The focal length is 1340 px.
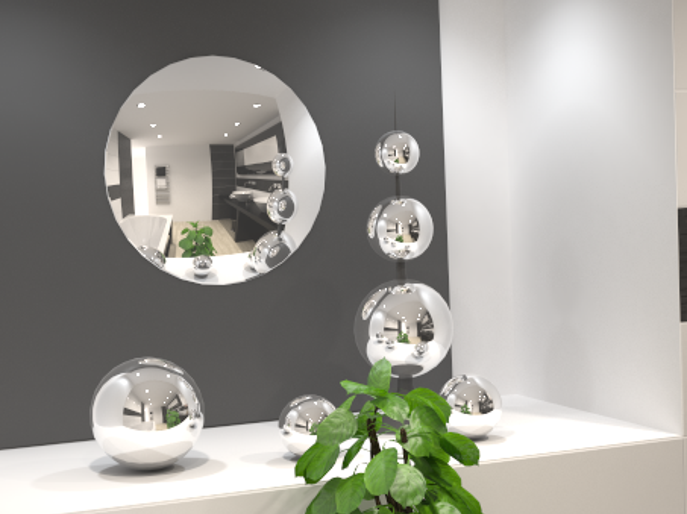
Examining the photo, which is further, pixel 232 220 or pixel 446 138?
pixel 446 138

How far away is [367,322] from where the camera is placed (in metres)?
3.45

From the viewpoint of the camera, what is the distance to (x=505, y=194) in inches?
158

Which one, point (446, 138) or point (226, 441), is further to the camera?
point (446, 138)

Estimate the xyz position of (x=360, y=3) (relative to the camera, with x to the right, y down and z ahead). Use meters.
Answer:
(0.05, -0.71, 3.80)

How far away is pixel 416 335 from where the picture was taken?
134 inches

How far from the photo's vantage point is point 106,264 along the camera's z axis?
11.7ft

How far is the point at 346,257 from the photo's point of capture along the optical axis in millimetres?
3801

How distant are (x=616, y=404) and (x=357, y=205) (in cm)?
91

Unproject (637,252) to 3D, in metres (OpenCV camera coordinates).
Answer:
(0.75, -0.01, 3.40)

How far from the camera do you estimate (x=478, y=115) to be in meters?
3.97

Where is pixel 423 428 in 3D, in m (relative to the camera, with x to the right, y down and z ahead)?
(0.16, 0.35, 2.70)

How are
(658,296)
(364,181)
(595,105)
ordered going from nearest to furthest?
(658,296)
(595,105)
(364,181)

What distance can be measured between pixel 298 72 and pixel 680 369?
1320mm

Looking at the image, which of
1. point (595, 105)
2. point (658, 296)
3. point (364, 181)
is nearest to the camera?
point (658, 296)

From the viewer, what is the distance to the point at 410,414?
111 inches

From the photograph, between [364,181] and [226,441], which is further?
[364,181]

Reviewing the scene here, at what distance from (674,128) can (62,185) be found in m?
1.55

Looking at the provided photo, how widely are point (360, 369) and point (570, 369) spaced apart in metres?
0.59

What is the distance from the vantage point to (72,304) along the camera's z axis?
3525mm

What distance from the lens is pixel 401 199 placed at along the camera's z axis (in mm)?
3482

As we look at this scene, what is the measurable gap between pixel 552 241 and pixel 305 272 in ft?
2.31

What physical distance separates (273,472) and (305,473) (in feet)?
0.96
